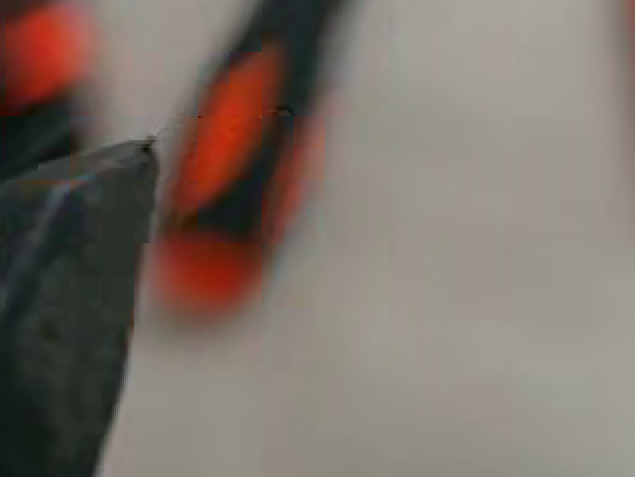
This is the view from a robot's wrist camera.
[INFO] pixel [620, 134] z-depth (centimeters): 16.3
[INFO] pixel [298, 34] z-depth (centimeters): 18.1
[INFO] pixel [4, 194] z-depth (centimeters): 7.4
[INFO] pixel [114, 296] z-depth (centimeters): 8.2
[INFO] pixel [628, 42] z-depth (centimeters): 17.2
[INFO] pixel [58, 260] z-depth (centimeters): 6.9
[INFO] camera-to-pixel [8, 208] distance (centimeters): 7.1
